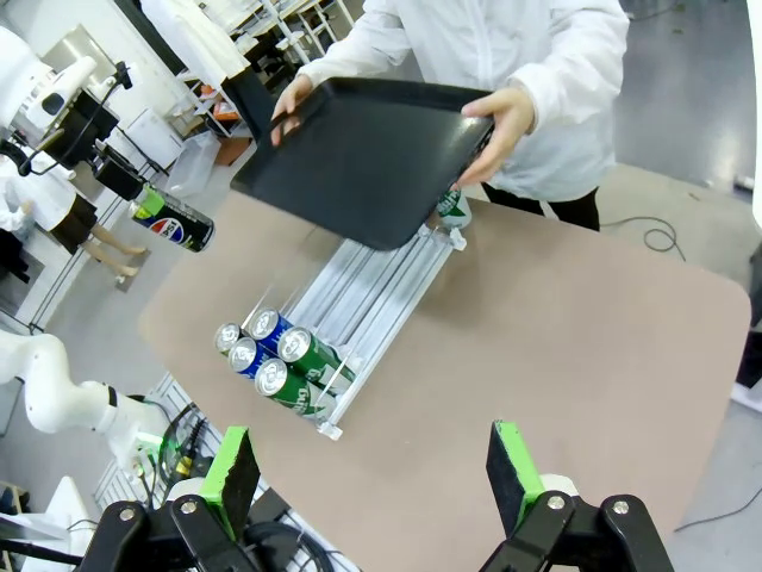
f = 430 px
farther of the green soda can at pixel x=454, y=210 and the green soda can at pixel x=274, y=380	the green soda can at pixel x=454, y=210
